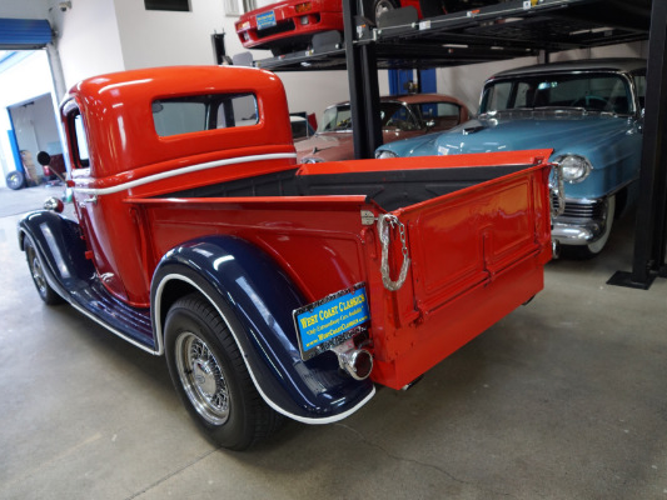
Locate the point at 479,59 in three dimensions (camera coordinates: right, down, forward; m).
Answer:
(2.48, -3.23, 8.60)

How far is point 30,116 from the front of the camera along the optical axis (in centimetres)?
1838

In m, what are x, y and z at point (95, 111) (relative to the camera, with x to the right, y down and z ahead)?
(-1.31, -0.76, 2.73)

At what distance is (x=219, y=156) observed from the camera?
10.2 ft

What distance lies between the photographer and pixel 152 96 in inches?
111

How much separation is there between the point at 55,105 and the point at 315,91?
227 inches

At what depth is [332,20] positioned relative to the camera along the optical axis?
565 cm

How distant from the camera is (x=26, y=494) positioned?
2105mm

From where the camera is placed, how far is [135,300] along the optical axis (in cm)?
306

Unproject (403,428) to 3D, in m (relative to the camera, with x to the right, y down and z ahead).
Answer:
(0.32, 0.82, 2.34)

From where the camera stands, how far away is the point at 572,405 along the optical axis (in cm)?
242

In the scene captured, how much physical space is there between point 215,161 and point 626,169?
3.33 m

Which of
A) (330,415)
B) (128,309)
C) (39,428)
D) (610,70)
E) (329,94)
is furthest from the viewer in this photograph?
(329,94)

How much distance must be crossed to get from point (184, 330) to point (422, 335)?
107 centimetres

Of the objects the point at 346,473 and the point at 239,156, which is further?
the point at 239,156

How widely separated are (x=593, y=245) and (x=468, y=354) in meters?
2.04

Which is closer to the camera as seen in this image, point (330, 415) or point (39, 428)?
point (330, 415)

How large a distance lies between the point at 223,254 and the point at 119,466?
3.58 feet

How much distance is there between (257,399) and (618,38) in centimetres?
762

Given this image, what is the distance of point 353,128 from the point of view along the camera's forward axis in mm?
5230

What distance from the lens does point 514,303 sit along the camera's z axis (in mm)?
2473

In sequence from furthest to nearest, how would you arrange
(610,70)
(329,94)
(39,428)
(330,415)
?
(329,94) → (610,70) → (39,428) → (330,415)

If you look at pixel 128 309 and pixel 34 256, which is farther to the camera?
pixel 34 256
